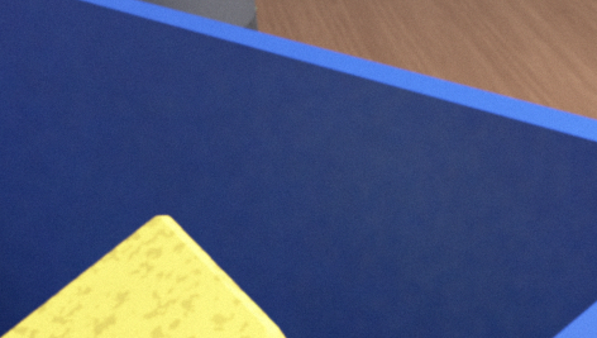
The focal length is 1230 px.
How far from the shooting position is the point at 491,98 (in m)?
0.33

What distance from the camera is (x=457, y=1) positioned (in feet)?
3.29

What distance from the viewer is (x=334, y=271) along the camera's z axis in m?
0.40

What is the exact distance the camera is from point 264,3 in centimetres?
104.6

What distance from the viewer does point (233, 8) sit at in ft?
1.85

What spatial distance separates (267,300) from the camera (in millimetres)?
429

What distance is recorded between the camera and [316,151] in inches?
14.84

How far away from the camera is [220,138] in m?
0.41
